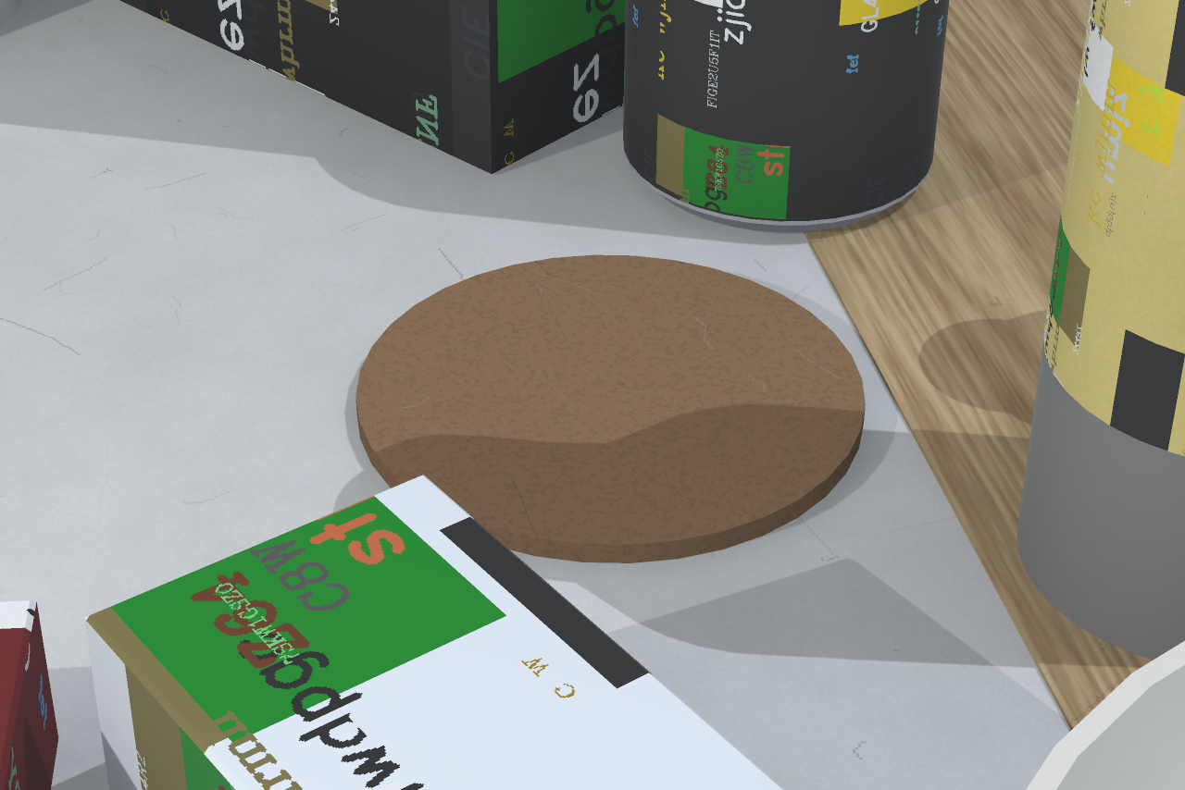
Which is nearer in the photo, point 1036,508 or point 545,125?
point 1036,508

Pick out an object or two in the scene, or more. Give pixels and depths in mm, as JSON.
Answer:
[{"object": "coaster", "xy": [614, 406], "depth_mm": 432}]

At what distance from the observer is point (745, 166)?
1.566ft

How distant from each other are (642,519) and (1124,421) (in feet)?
0.280

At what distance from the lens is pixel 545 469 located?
1.367ft

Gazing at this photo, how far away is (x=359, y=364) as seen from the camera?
0.450 m

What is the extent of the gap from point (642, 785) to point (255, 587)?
6.5 cm

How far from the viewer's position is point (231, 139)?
522 millimetres

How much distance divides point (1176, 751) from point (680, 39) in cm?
21.4

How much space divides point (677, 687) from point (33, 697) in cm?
9.9

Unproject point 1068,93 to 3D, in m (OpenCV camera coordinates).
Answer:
(0.108, -0.068, 0.541)

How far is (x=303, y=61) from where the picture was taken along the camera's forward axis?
0.537m

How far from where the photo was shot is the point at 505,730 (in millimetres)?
306

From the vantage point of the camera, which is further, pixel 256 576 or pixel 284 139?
pixel 284 139

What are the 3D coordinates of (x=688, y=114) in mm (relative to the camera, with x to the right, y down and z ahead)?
(19, -56, 478)

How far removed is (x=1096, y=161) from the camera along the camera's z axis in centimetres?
35.1

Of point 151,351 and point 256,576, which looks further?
point 151,351

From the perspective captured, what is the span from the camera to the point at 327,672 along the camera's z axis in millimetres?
315
